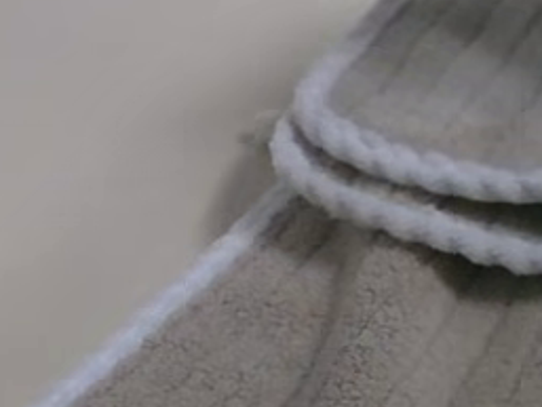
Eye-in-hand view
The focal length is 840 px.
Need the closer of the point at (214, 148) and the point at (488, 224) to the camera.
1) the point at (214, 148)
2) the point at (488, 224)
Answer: 2)
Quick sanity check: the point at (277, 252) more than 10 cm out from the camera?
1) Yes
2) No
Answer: 1)
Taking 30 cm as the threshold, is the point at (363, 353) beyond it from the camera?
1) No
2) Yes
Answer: 1)
